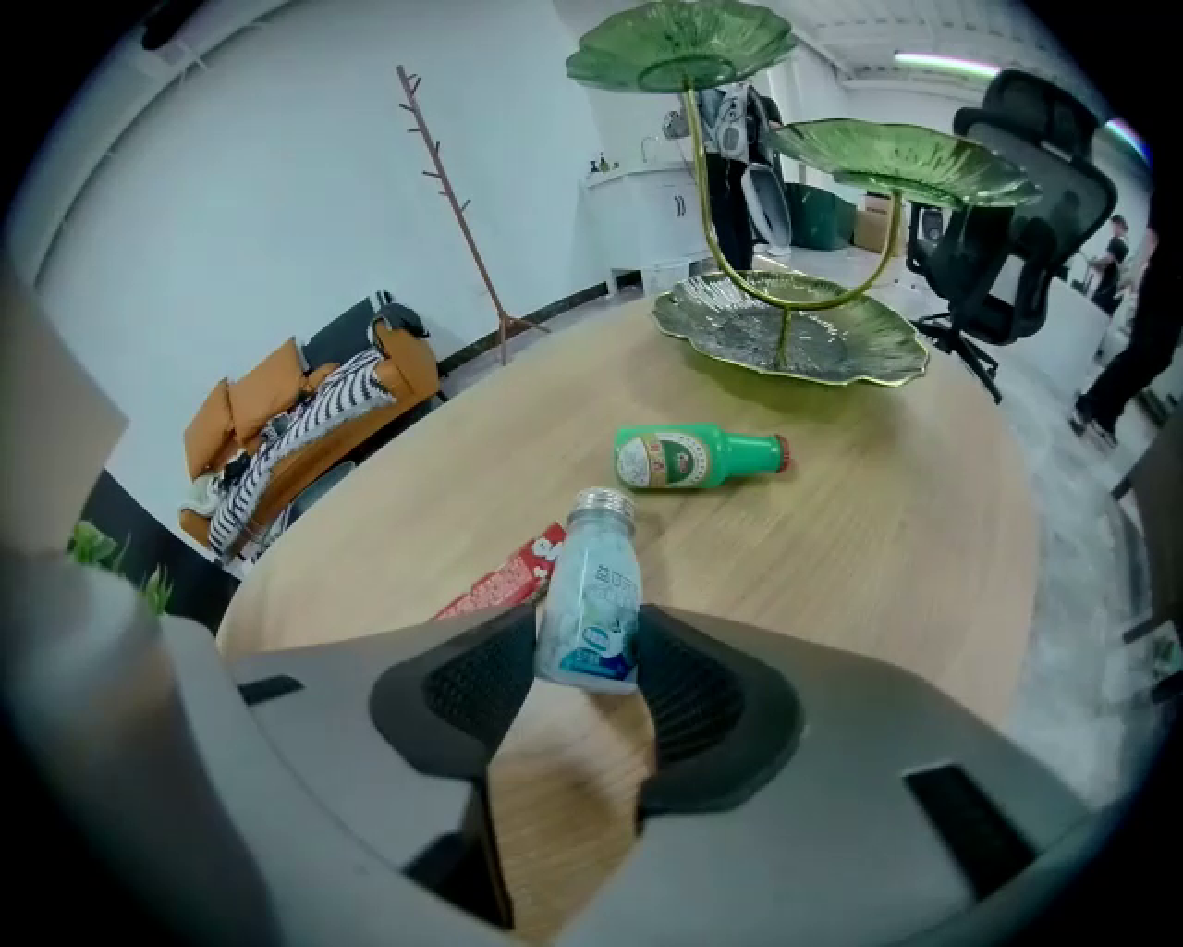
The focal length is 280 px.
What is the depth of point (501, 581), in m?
0.14
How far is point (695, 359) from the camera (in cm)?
24.1
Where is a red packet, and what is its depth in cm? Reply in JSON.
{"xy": [496, 583], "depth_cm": 13.8}
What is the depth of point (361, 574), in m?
0.18
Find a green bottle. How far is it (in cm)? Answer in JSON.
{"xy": [694, 454], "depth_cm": 13.4}
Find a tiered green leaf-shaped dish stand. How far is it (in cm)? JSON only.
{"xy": [795, 328], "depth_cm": 21.5}
